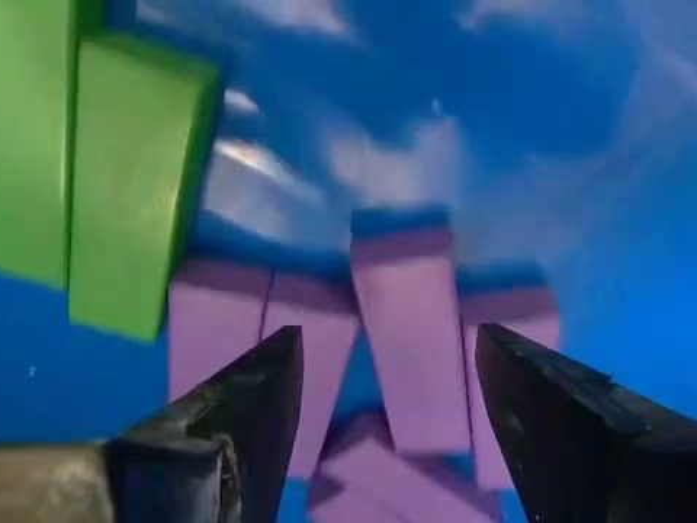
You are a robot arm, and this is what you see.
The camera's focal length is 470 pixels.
Give your best guess for how wide the purple block @ (402, 263) is.

2.6 cm

